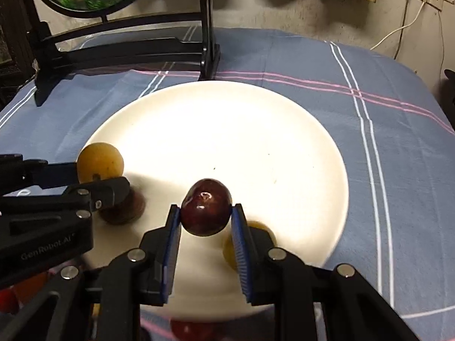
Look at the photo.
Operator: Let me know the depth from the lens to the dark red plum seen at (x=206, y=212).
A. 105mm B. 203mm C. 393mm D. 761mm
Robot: A
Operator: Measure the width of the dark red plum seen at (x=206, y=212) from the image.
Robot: 25mm
